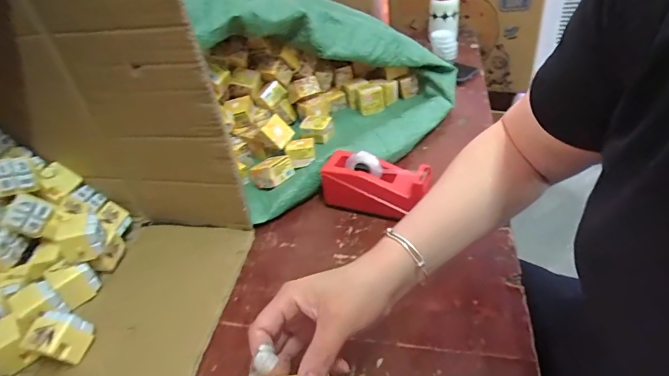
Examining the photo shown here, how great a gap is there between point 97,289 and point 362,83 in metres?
0.57

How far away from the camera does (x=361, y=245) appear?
523 mm

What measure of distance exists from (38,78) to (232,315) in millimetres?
368

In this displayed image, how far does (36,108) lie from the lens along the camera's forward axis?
0.53m

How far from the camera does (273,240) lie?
552 mm

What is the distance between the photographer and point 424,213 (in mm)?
369

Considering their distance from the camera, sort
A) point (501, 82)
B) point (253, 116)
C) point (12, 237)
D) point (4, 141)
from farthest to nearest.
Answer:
point (501, 82) → point (253, 116) → point (4, 141) → point (12, 237)

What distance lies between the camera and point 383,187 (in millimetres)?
530

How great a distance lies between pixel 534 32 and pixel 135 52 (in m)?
1.07

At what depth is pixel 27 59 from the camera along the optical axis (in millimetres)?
468

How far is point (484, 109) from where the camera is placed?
0.75m

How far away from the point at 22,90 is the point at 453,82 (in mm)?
673

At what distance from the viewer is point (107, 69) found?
445 millimetres

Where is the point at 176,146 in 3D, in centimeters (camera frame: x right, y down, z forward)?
(-19.4, -5.1, 49.5)

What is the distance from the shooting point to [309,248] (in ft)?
1.74

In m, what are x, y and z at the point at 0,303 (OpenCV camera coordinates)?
(-0.373, 0.129, 0.450)

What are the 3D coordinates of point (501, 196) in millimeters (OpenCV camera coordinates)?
(160, 8, 388)

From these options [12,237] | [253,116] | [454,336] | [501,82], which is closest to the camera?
[454,336]

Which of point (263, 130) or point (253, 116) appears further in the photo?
point (253, 116)

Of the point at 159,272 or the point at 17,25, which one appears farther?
the point at 159,272

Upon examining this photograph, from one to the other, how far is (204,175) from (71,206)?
176mm

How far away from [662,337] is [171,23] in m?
0.56
